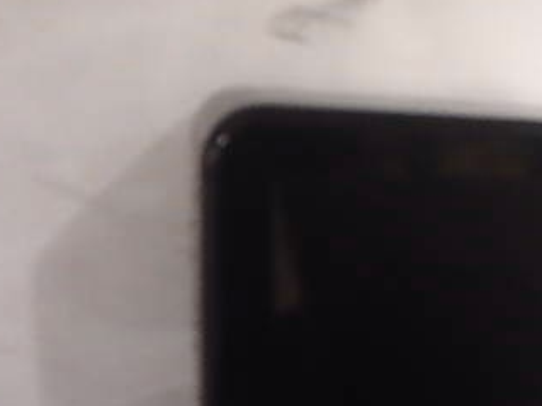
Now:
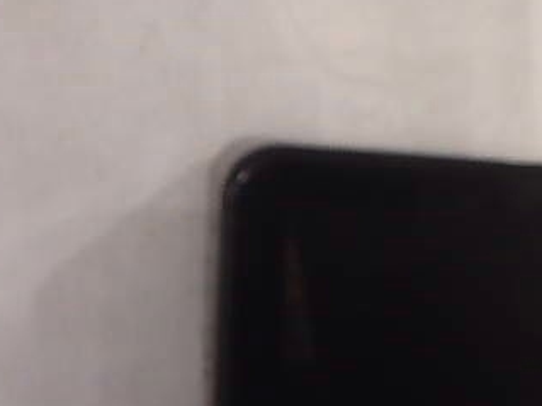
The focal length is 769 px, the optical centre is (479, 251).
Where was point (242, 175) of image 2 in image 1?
moved
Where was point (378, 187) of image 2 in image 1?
moved
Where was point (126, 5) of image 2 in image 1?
out of view
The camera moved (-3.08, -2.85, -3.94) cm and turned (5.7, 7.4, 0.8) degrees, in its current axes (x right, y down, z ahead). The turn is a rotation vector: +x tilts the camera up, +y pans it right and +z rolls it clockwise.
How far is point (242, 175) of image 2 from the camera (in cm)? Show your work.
Match in image 1: it moved, so can't triangulate
Depth by eye ≈ 9.5 cm
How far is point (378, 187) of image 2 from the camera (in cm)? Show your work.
Match in image 1: it moved, so can't triangulate
Depth by eye ≈ 10.0 cm
